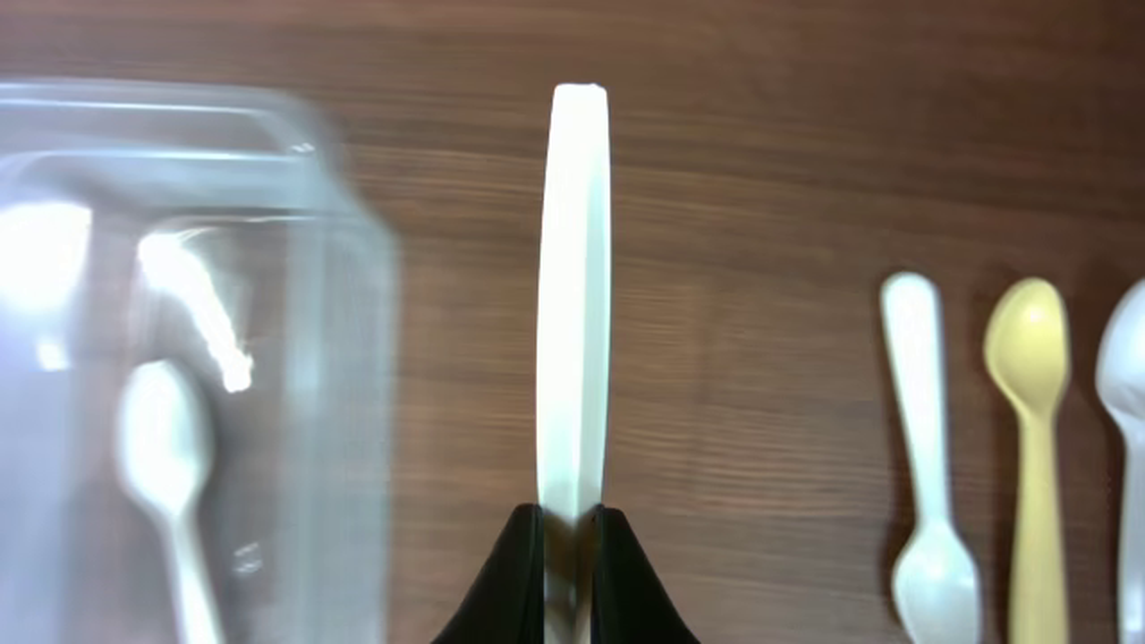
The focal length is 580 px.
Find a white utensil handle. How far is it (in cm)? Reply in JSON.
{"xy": [913, 322], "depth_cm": 24.7}
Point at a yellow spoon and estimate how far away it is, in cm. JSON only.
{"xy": [1027, 342], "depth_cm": 23.8}
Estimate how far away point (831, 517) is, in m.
0.244
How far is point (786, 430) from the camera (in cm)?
24.7
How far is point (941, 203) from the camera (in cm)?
25.3
